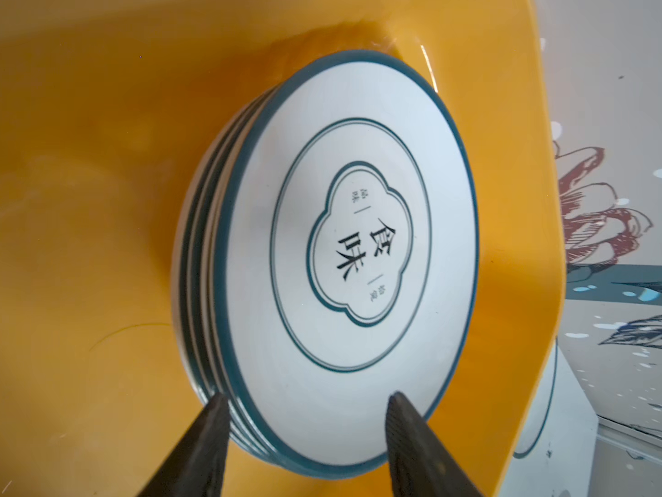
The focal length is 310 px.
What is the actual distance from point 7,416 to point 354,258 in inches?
5.45

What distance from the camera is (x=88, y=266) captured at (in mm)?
105

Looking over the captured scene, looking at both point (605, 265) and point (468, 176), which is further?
point (605, 265)

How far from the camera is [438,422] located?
0.207 m

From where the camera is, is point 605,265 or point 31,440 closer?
point 31,440

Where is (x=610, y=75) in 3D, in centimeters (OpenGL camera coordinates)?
(17.5, 10.2, -20.3)

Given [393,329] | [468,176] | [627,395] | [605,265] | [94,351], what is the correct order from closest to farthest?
[94,351], [393,329], [468,176], [605,265], [627,395]

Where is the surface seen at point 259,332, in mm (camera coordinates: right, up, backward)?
(-26, -27, -108)

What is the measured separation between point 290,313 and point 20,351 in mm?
92

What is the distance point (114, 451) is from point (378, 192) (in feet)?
0.505

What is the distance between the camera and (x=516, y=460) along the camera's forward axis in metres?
0.421

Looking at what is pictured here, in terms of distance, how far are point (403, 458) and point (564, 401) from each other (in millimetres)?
632

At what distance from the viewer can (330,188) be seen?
13.3 centimetres

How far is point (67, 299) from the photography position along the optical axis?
0.103m

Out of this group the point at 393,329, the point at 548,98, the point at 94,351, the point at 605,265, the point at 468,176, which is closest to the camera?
the point at 94,351

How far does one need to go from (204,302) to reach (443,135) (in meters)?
0.153

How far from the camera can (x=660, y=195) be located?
0.262m

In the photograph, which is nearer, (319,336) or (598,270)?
(319,336)

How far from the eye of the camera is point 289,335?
0.122 meters

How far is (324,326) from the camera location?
138 mm

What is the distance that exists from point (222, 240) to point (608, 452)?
1042mm

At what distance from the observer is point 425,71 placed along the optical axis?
0.209m

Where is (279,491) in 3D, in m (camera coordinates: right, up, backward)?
(-0.029, -0.123, -0.172)
